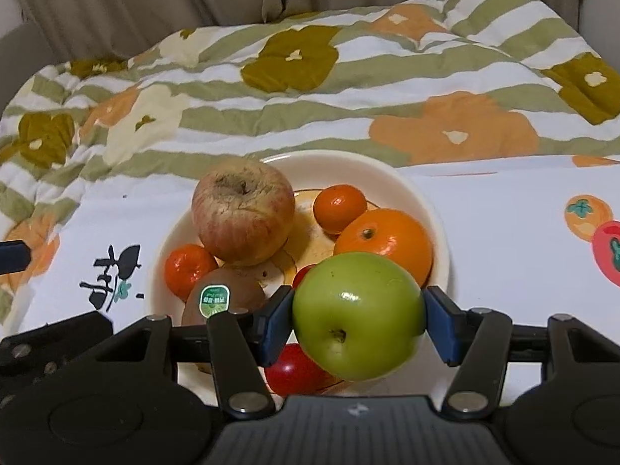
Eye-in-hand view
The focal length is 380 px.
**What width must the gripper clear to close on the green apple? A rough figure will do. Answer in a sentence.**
The true width of the green apple is 4 cm.

